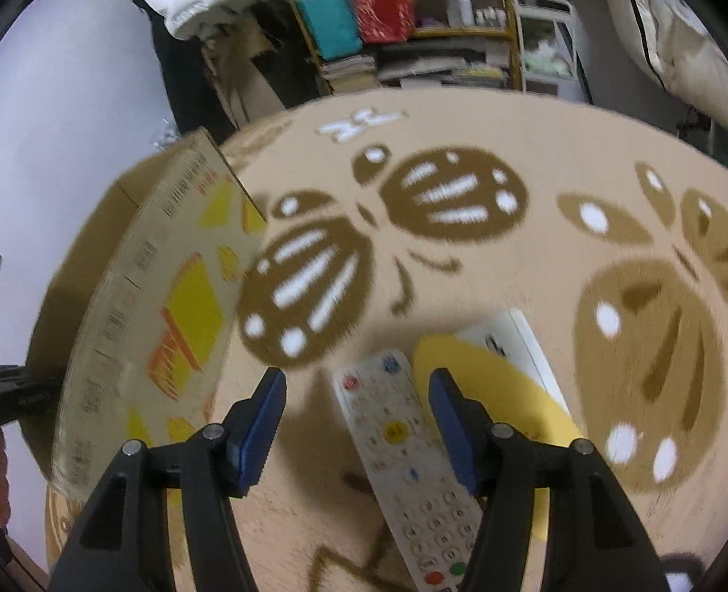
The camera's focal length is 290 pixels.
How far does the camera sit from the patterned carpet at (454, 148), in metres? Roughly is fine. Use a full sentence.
The distance from the camera to the patterned carpet at (454, 148) is 0.24 metres.
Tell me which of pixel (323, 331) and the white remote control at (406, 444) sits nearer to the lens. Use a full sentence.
Of the two, pixel (323, 331) and the white remote control at (406, 444), the one nearest the camera is the white remote control at (406, 444).
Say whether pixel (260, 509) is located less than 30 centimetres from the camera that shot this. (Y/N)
Y.
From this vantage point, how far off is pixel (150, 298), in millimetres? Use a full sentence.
From the viewpoint of this photo, pixel (150, 298) is 131 millimetres away.
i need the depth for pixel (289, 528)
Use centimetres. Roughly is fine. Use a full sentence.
Pixel (289, 528) is at a depth of 12 centimetres.
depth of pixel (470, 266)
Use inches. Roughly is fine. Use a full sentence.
Measured from the camera, pixel (470, 266) is 7 inches away.
